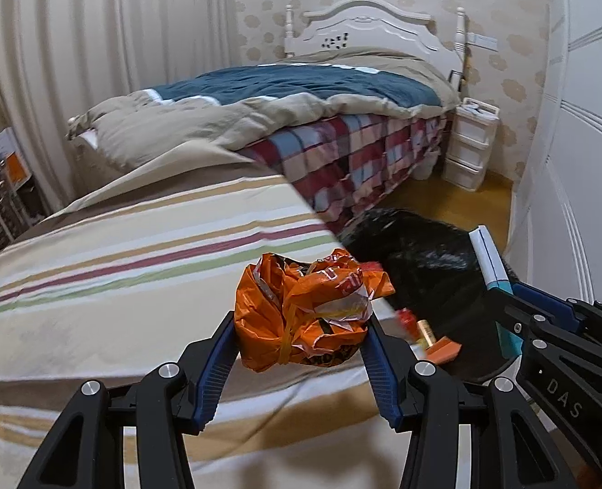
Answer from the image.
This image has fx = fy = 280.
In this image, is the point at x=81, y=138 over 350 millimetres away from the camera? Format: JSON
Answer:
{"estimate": true}
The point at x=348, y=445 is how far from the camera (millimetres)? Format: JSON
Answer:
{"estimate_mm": 123}
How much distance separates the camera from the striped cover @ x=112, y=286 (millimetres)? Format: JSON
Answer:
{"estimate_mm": 213}
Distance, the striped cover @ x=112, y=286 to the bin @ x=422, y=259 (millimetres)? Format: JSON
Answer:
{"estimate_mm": 406}
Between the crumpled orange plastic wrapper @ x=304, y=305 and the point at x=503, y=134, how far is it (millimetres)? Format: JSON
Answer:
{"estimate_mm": 2156}
